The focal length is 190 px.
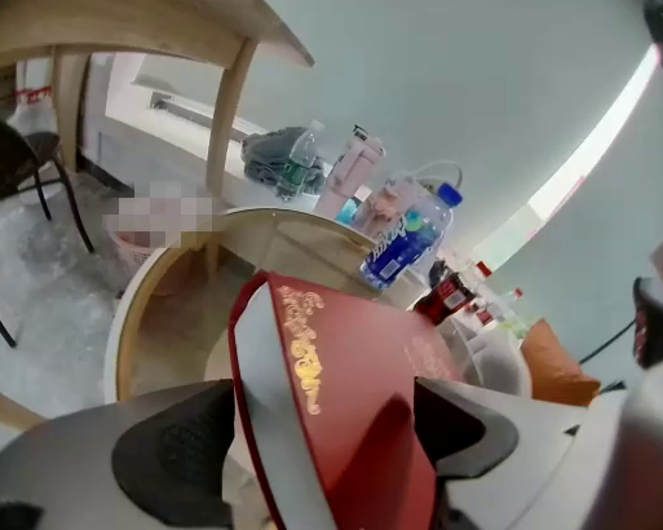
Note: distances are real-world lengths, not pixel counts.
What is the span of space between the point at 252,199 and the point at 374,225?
363 mm

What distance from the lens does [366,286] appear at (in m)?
0.378

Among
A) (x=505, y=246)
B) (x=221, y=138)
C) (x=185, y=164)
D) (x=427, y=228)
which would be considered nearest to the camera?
(x=427, y=228)

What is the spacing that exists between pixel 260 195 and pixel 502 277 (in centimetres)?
99.7

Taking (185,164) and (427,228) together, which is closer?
(427,228)

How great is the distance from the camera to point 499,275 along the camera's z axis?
0.713 meters

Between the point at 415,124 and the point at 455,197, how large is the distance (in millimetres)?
500

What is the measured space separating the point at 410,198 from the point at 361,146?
214 mm

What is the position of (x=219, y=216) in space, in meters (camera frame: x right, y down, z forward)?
(-0.174, -0.078, 0.279)

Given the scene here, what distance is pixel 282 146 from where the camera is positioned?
1.700 ft

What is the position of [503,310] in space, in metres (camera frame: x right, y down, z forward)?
(0.638, 0.154, 0.585)

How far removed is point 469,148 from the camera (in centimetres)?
56.9

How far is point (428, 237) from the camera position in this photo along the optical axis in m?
0.299

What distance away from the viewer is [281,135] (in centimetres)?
52.5

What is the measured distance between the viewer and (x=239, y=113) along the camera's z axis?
634 mm

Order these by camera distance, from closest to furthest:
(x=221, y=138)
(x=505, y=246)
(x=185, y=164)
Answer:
1. (x=221, y=138)
2. (x=185, y=164)
3. (x=505, y=246)

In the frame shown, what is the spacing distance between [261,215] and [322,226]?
146mm

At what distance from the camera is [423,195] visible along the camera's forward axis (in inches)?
21.34

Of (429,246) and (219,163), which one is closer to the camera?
(429,246)

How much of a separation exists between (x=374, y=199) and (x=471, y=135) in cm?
46.4

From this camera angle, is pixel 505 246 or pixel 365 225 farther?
pixel 505 246

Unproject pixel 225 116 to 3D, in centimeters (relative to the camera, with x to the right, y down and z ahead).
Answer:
(-22.6, -33.1, 35.0)

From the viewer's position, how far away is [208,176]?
0.429 meters
